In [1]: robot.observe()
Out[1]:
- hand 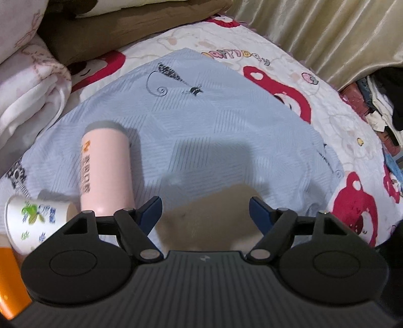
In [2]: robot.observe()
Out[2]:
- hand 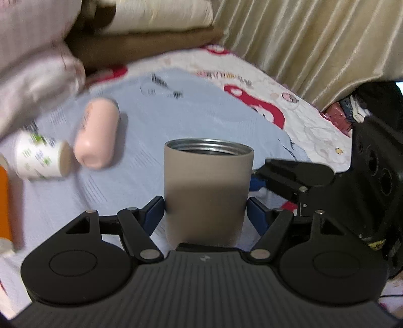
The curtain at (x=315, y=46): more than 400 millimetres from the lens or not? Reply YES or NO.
YES
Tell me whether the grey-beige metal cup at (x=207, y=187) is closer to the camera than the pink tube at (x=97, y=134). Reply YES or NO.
YES
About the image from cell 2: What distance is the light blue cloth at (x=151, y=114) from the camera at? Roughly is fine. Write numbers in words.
Three hundred fifty-seven millimetres
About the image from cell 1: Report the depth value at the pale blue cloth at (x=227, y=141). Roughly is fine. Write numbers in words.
Two hundred ninety-three millimetres
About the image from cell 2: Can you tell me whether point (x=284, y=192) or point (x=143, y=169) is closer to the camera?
Point (x=284, y=192)
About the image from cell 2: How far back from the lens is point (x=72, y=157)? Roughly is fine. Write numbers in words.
Two hundred thirty-seven millimetres
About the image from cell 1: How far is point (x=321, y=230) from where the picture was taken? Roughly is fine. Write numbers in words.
Sixty-nine millimetres
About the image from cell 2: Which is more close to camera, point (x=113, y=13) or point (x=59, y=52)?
Point (x=59, y=52)
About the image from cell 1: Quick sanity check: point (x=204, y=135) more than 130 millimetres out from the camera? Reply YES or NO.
YES
